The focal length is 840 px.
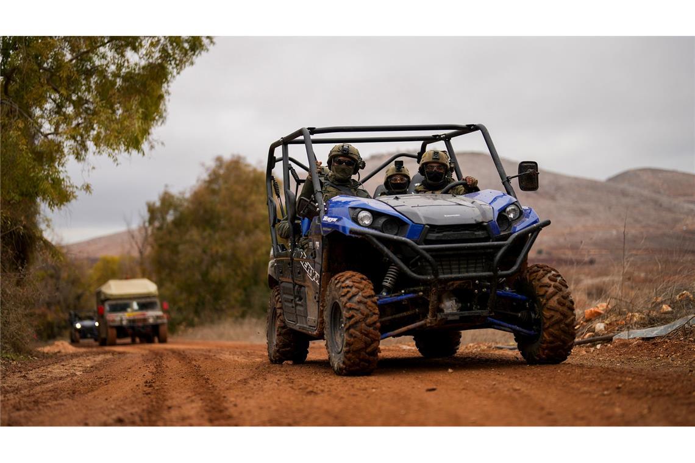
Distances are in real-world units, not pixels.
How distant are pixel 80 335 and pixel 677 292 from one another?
3178 centimetres

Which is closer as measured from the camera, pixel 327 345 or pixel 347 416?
pixel 347 416

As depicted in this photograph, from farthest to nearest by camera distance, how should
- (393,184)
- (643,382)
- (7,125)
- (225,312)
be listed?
(225,312), (7,125), (393,184), (643,382)

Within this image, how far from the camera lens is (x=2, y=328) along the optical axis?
15.1 m

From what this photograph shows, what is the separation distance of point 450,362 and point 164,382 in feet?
11.2

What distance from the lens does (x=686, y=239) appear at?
42.3ft

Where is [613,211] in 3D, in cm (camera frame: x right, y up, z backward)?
(1922, 143, -6056)

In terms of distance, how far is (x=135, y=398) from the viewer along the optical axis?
7.43 meters

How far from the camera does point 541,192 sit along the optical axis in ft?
238

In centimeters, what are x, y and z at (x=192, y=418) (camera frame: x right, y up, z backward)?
(-112, -135, -605)

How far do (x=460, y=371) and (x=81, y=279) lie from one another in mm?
49524

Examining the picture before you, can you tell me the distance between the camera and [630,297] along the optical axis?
12.8 metres

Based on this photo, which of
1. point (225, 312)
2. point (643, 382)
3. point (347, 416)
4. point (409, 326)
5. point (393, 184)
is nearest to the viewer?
point (347, 416)

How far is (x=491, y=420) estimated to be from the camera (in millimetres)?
5316

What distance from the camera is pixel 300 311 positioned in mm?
10156

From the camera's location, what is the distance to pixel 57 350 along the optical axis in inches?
890

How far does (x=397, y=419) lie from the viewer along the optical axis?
5492mm

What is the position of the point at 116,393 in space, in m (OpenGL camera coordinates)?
(-2.25, -1.57, -8.16)

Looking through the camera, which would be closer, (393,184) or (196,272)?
(393,184)

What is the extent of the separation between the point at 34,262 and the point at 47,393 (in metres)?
9.59

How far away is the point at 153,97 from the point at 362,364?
11649 mm

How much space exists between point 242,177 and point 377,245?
3586 cm

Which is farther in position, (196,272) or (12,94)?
(196,272)
